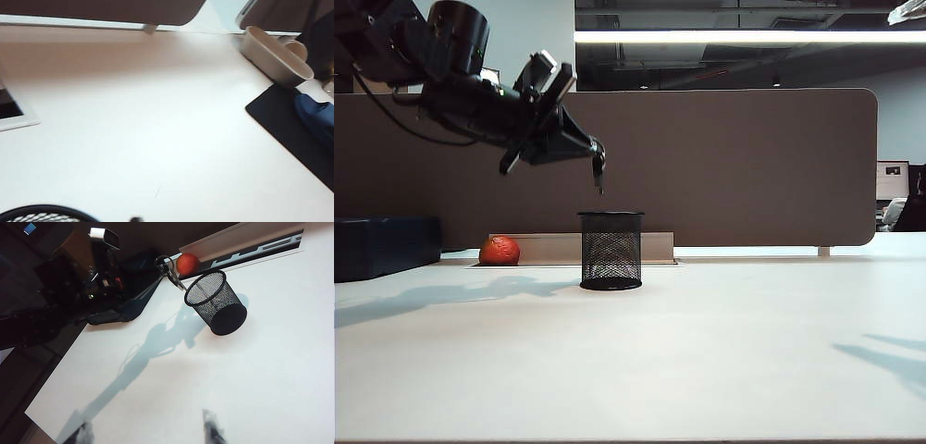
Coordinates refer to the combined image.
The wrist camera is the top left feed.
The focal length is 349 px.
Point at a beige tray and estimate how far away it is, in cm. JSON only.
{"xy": [276, 55], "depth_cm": 85.5}
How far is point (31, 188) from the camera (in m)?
0.306
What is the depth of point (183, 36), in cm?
71.0
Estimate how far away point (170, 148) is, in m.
0.446
